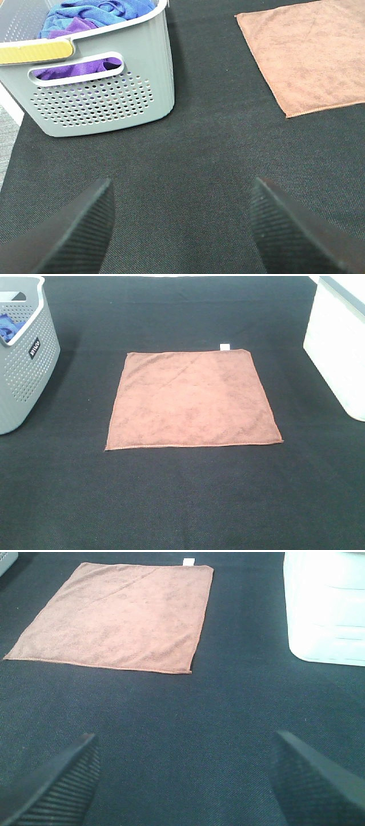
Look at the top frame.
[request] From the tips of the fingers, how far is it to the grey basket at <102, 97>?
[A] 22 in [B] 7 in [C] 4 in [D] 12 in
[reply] [D]
